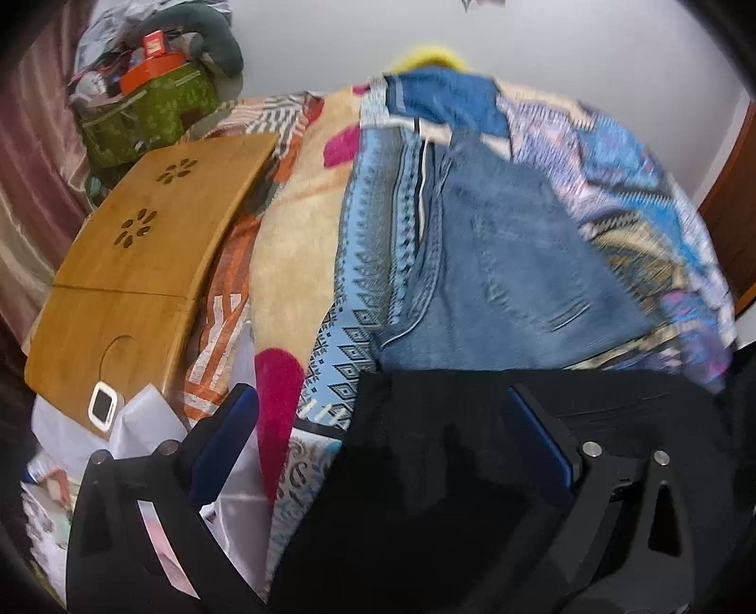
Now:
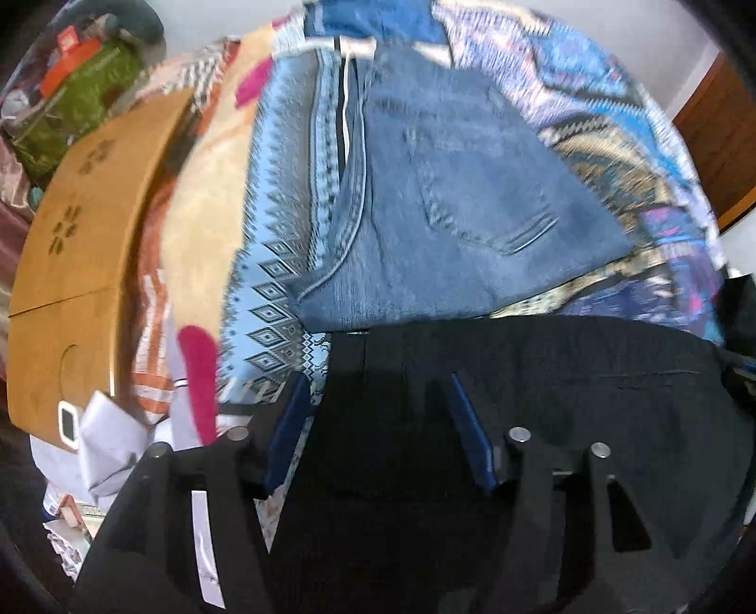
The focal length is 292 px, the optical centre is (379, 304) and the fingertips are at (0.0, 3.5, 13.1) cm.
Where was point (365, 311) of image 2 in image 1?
[434, 364]
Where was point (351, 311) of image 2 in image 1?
[423, 362]
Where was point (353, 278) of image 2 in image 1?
[426, 336]
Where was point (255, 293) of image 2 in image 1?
[344, 333]
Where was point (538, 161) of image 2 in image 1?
[578, 254]
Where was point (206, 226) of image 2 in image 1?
[299, 267]
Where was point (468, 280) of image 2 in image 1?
[516, 349]
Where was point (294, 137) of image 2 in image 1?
[379, 207]
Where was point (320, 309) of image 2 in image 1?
[397, 356]
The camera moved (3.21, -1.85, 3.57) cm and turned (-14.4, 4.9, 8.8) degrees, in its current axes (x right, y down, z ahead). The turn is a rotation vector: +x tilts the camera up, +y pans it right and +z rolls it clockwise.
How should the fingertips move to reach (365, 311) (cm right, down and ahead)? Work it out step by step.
Same point in image 1: (434, 364)
Lens distortion: small
Without the rotation = (434, 364) rotated by (14.4, -4.9, -8.8) degrees = (410, 283)
Parallax in x = 410 - 365 = 45 px
Pixels from centre = 410 - 379 = 31 px
Depth = (focal length * move right - pixels from centre * move ahead) / parallax = (292 * 3.21 - 31 * 3.57) / 45 = (937.32 - 110.67) / 45 = 826.65 / 45 = 18.4 cm
Right of the camera = (x - centre x) * depth / focal length = (365 - 379) * 18.4 / 292 = -0.9 cm
Down from the camera = (y - centre y) * depth / focal length = (311 - 304) * 18.4 / 292 = 0.4 cm
From the fingertips = (right, down, depth) - fingertips = (-0.9, 0.4, 18.4) - (0.0, 3.5, 13.1) = (-0.9, -3.1, 5.3) cm
If I closed now, would that point be between the fingertips? no
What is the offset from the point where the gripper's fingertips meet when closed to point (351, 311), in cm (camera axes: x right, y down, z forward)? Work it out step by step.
Same point in image 1: (423, 362)
Lens distortion: small
Without the rotation = (423, 362) rotated by (14.4, -4.9, -8.8) degrees = (400, 283)
Parallax in x = 400 - 351 = 49 px
Pixels from centre = 400 - 379 = 21 px
Depth = (focal length * move right - pixels from centre * move ahead) / parallax = (292 * 3.21 - 21 * 3.57) / 49 = (937.32 - 74.97) / 49 = 862.35 / 49 = 17.6 cm
Right of the camera = (x - centre x) * depth / focal length = (351 - 379) * 17.6 / 292 = -1.7 cm
Down from the camera = (y - centre y) * depth / focal length = (311 - 304) * 17.6 / 292 = 0.4 cm
From the fingertips = (right, down, depth) - fingertips = (-1.7, 0.4, 17.6) - (0.0, 3.5, 13.1) = (-1.7, -3.1, 4.5) cm
If I closed now, would that point be between the fingertips? no
